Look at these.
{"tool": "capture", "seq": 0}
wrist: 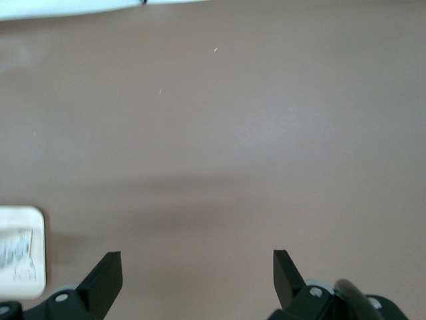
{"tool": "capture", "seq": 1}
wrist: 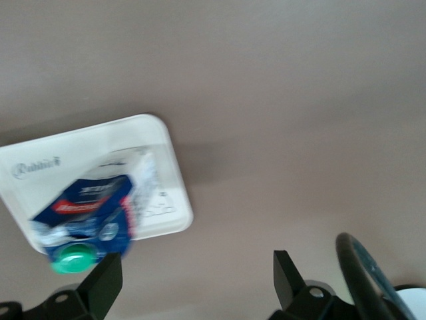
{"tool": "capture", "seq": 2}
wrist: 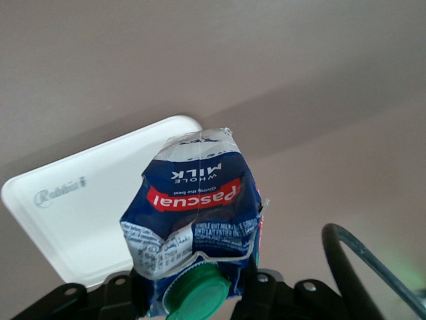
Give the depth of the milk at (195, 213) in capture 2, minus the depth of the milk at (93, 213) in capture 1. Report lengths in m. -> -0.126
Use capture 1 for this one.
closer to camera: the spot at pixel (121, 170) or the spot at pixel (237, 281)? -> spot at pixel (121, 170)
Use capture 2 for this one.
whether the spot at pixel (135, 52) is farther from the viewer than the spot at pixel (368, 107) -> No.
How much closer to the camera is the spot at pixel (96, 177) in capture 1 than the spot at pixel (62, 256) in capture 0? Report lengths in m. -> 0.312
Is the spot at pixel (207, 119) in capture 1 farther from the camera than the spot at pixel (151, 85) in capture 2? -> Yes.
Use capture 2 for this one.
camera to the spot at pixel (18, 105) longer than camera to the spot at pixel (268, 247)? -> No.
